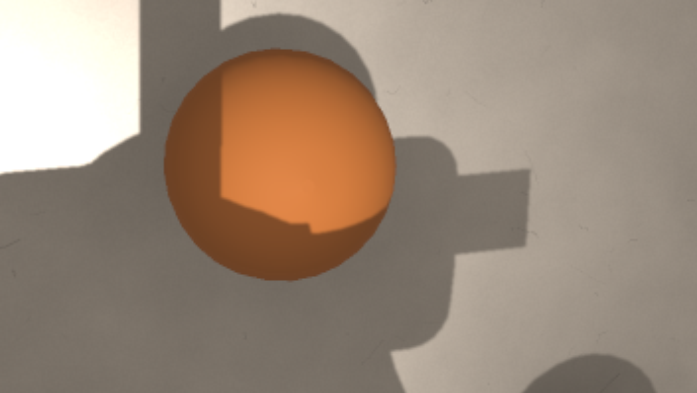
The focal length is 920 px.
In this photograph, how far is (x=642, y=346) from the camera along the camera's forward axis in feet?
0.995

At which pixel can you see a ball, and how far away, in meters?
(279, 164), 0.200 meters

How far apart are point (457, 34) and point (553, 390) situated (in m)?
0.118

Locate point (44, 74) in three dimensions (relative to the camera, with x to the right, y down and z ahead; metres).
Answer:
(-0.078, -0.031, 0.235)

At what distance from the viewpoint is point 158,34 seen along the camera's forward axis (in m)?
0.242

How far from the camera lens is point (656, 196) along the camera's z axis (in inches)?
11.56

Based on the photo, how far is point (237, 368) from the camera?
26.5cm

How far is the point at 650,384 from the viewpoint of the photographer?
12.08 inches

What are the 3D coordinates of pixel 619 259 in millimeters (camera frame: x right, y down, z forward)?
(86, 20, 294)

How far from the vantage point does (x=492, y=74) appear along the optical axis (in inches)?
10.63

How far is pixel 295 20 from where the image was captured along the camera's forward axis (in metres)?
0.251

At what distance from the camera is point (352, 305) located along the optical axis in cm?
27.1
